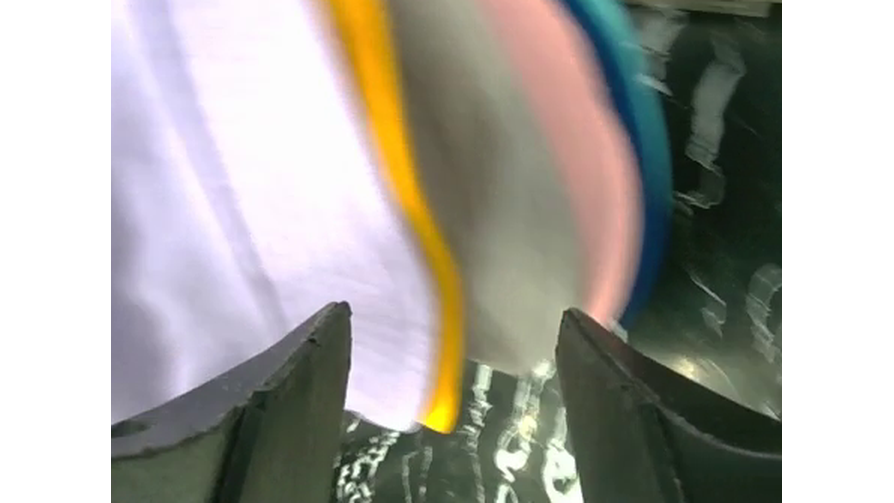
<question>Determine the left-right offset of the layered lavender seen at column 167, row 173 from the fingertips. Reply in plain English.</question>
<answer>Relative to the jaws, the side-to-side position of the layered lavender seen at column 167, row 173 is 3.4 inches to the left.</answer>
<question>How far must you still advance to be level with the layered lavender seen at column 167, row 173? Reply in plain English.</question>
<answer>The fingertips would draw even with the layered lavender seen at column 167, row 173 after a forward move of 1.9 inches.</answer>
